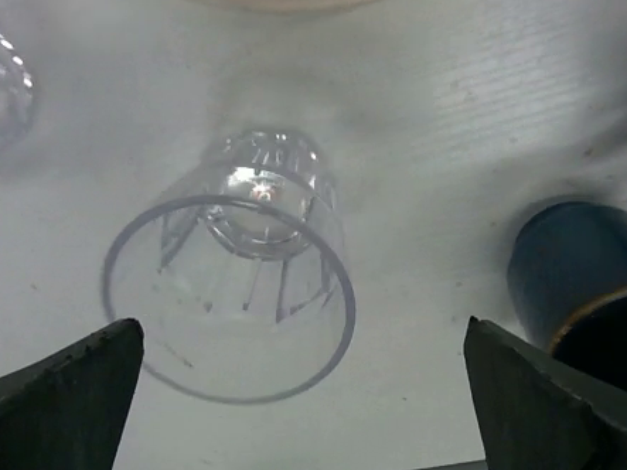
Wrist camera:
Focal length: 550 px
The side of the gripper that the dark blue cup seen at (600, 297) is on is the right.
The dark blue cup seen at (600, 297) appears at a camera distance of 18.1 centimetres.
